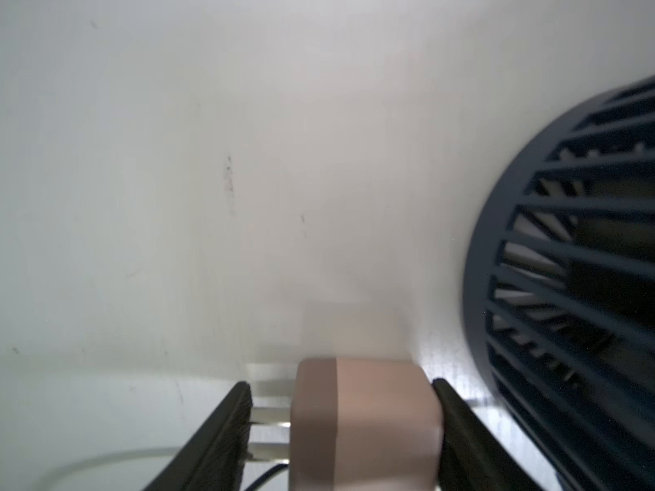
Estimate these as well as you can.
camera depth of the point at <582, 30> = 0.081 meters.
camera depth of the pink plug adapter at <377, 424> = 0.073 meters.
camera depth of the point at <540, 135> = 0.083 meters.
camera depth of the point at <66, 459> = 0.110 meters.
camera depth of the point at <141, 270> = 0.098 meters.
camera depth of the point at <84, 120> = 0.090 meters.
